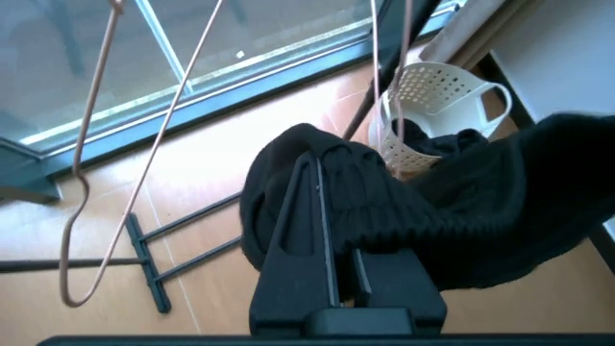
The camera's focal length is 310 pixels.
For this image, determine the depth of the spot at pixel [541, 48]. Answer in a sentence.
It's roughly 1.26 metres from the lens.

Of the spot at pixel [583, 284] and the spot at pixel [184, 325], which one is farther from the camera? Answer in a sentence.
The spot at pixel [583, 284] is farther.

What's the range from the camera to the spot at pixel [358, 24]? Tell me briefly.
Somewhere near 1.38 metres.

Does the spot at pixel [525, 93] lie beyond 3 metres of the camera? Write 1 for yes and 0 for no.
0

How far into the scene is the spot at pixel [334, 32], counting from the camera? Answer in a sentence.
It's roughly 1.35 metres from the lens.

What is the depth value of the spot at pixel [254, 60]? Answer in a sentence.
It's about 1.28 metres away.

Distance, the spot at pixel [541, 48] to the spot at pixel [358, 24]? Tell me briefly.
~0.75 metres

